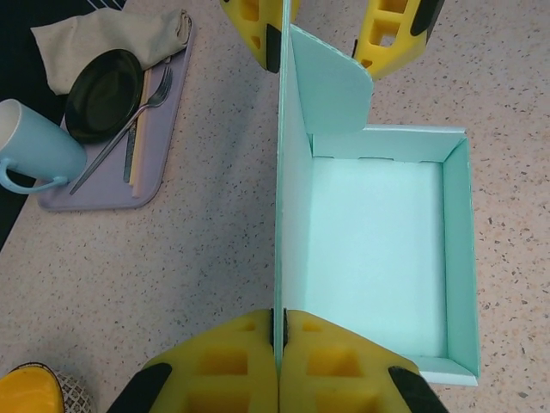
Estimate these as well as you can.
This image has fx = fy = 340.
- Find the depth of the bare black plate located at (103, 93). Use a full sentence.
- Measured from the camera, the bare black plate located at (103, 93) is 49.7cm away.
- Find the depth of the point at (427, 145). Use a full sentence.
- Measured from the camera, the point at (427, 145) is 22.7cm away.
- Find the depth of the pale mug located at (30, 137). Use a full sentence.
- Measured from the camera, the pale mug located at (30, 137) is 40.0cm away.
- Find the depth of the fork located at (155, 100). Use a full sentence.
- Measured from the camera, the fork located at (155, 100) is 46.2cm away.
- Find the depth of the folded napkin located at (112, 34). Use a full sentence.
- Measured from the camera, the folded napkin located at (112, 34) is 49.5cm away.
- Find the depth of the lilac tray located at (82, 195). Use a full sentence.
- Measured from the camera, the lilac tray located at (82, 195) is 45.9cm away.
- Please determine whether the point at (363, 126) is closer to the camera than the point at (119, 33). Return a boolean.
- true
